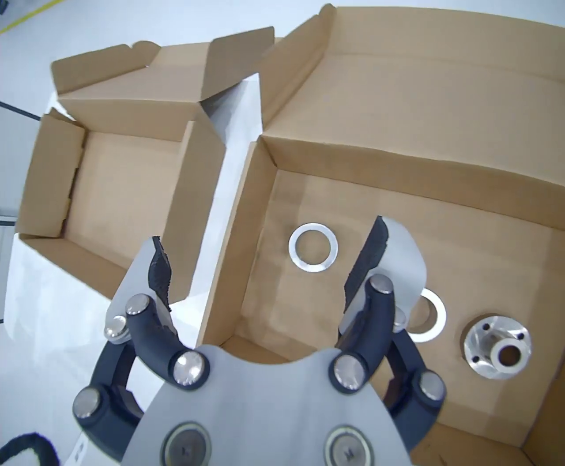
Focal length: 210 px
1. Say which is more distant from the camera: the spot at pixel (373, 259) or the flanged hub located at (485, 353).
The flanged hub located at (485, 353).
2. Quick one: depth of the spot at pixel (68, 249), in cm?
About 33.3cm.
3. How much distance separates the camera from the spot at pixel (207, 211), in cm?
About 27.4cm.
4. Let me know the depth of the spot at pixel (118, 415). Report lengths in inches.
About 2.3in.
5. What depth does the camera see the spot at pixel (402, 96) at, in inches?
About 7.6in.
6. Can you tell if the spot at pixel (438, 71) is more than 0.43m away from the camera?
No.
